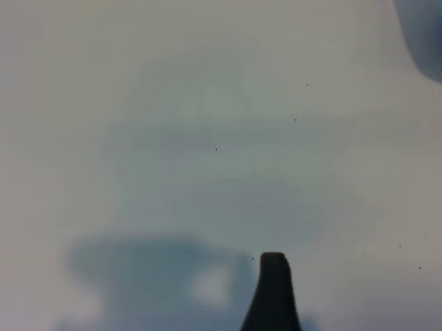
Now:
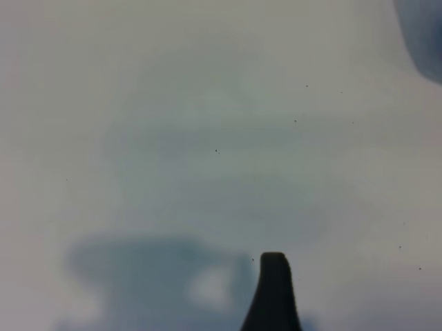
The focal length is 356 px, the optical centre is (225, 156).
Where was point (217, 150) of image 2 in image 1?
[217, 150]
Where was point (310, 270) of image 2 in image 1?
[310, 270]
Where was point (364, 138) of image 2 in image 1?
[364, 138]
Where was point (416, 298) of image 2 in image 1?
[416, 298]
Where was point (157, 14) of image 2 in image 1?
[157, 12]
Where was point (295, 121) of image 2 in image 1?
[295, 120]
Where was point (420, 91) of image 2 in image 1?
[421, 91]
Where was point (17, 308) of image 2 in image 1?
[17, 308]
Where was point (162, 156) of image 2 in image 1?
[162, 156]
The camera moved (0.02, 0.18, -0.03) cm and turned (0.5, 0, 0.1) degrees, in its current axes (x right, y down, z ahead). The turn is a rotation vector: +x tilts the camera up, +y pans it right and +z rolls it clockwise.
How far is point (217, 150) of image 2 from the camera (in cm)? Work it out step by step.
In image 1: (217, 150)
Lens distortion: small
Corrected for the turn = (217, 150) rotated by (-0.5, 0, -0.1) degrees = (217, 153)
Shift in y = 153 - 150 = 3 px, too small to triangulate
Estimated depth ≈ 24.4 cm
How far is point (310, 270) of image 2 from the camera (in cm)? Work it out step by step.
In image 1: (310, 270)
Lens distortion: small
Corrected for the turn = (310, 270) rotated by (-0.5, 0, -0.1) degrees = (310, 273)
Shift in y = 273 - 270 = 3 px, too small to triangulate
Estimated depth ≈ 20.4 cm
